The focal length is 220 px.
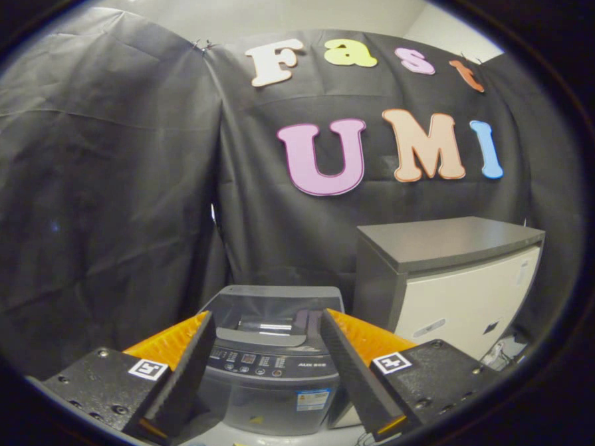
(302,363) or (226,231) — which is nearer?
(302,363)

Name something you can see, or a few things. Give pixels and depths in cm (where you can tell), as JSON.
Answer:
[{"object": "washing machine", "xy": [272, 383], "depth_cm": 27.2}, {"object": "low cabinet", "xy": [457, 290]}]

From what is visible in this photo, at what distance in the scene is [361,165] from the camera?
632 mm

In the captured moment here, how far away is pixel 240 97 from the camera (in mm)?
675

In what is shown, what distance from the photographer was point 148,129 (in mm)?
405

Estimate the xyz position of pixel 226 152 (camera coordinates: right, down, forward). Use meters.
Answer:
(-0.231, -0.272, 0.665)

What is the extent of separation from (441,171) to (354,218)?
0.372m

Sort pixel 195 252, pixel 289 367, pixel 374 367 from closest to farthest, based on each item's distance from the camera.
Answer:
pixel 374 367, pixel 289 367, pixel 195 252

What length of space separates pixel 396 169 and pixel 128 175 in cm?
72.9

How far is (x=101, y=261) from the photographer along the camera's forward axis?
0.912ft

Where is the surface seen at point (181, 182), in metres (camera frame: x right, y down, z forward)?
(-0.304, -0.126, 0.512)

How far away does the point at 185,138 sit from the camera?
530 mm

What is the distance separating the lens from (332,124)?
0.632 meters

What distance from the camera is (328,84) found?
2.019 ft

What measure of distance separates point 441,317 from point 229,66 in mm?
1135

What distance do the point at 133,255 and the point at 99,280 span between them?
10.5cm

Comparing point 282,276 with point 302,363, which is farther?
point 282,276

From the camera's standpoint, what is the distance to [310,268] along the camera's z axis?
674mm
